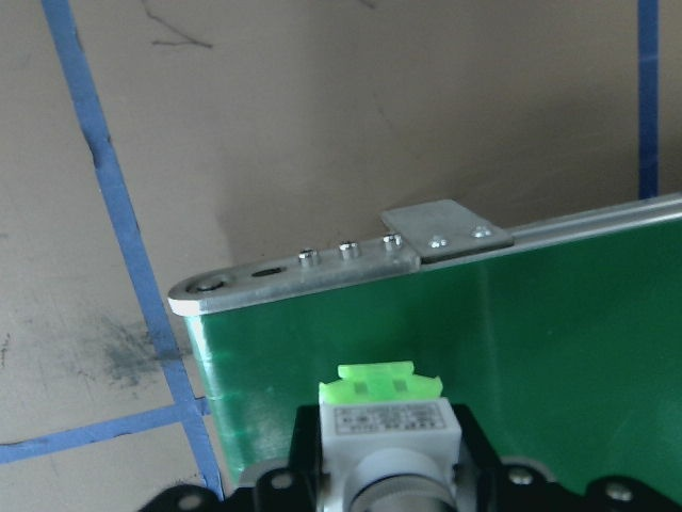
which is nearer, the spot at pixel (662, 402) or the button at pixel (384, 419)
the button at pixel (384, 419)

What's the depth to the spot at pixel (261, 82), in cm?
20.4 centimeters

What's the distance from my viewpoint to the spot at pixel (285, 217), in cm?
22.1 centimeters

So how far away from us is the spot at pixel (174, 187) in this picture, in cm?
21.2 centimeters

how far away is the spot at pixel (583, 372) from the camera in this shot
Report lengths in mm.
183 millimeters

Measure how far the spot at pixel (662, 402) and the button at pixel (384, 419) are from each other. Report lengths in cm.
13.2 centimeters

